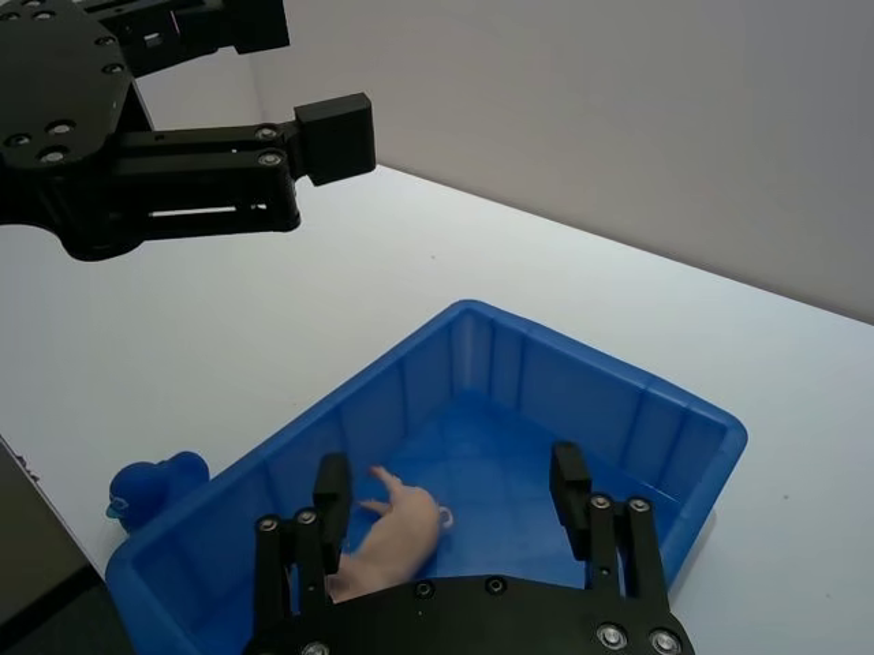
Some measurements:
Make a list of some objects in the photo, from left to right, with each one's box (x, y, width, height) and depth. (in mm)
blue rubber duck: [105, 452, 104, 82], 275 mm
blue plastic bin: [107, 302, 640, 353], 361 mm
pink toy pig: [326, 467, 127, 136], 260 mm

